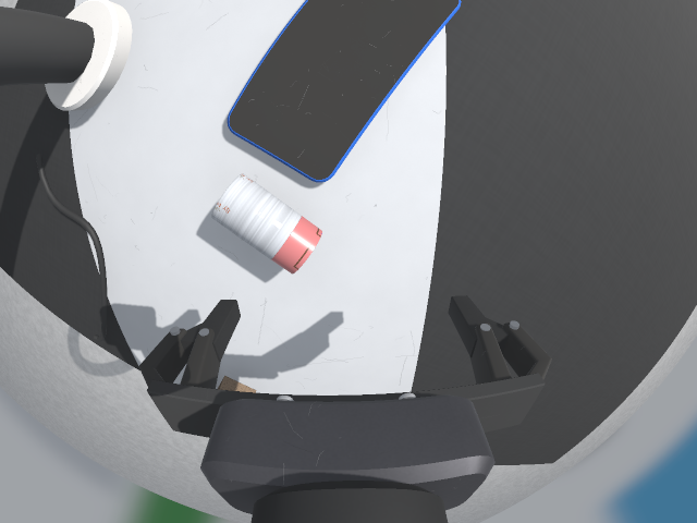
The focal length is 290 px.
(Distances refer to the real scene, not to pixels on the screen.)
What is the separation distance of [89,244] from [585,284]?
1.525 feet

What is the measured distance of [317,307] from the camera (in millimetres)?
220

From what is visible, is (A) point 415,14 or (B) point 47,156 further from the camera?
(B) point 47,156

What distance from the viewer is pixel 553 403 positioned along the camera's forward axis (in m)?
0.307

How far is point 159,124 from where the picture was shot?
157 mm

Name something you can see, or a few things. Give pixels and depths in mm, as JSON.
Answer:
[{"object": "battery", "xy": [267, 223], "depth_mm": 158}, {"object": "phone", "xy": [332, 77], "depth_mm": 146}]

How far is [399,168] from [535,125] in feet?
0.354

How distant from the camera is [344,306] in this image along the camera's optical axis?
0.723 feet

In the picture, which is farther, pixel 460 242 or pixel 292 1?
pixel 460 242

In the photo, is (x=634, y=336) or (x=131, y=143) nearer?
(x=131, y=143)

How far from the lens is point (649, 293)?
23.7 cm

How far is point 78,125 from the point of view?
0.481 feet

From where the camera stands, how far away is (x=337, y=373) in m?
0.251

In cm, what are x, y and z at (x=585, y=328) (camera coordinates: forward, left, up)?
(24.9, -26.5, -7.5)

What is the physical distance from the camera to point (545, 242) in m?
0.203

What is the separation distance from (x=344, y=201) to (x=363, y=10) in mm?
123

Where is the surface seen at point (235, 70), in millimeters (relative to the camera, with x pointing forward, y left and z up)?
(147, 70, 118)

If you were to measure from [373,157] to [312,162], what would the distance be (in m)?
0.038
